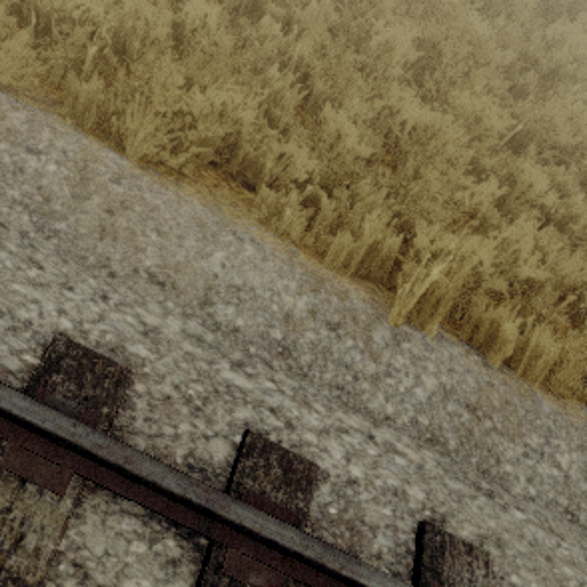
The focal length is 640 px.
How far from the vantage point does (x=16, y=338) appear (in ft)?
8.66

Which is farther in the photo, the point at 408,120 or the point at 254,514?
the point at 408,120

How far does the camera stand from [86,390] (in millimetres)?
2627

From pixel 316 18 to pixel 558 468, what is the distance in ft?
15.0

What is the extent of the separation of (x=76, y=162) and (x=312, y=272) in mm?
1598

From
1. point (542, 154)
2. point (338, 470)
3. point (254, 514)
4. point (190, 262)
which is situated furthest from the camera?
point (542, 154)

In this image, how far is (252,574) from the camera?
2569 millimetres

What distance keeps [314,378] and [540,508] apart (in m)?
1.53

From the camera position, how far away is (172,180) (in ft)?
14.3

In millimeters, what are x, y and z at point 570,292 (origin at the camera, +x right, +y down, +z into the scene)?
(2202, 26, 5871)

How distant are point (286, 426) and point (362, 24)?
463cm

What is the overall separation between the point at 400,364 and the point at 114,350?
1857mm

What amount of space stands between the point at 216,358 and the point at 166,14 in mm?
3149

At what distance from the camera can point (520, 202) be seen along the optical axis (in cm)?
658

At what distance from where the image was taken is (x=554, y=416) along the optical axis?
4.54 meters

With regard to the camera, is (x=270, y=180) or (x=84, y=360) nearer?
(x=84, y=360)

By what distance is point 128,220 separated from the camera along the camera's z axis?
3544 millimetres

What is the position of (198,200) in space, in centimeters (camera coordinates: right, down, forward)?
(-64, -59, 416)

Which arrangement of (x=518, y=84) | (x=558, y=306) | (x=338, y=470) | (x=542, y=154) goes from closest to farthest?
(x=338, y=470), (x=558, y=306), (x=542, y=154), (x=518, y=84)

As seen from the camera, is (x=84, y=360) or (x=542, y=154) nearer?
(x=84, y=360)

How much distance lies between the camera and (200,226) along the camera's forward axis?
382cm

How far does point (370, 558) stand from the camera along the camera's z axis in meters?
2.99

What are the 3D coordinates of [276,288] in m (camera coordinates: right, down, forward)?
(-0.13, -0.02, 3.84)
